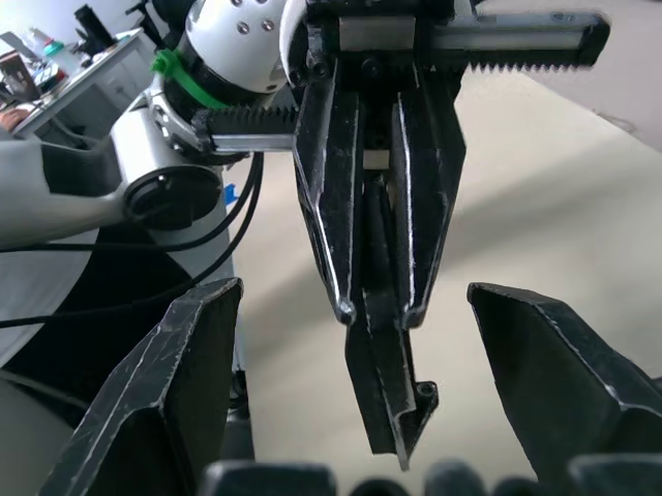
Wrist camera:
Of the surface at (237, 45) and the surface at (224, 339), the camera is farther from the surface at (237, 45).
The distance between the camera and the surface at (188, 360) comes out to 6.7 centimeters.
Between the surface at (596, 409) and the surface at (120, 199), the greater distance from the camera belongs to the surface at (120, 199).
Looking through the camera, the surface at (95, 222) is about 27.2 centimeters away.
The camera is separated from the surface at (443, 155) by 9.3 centimeters.
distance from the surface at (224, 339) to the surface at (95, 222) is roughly 23.4 centimeters
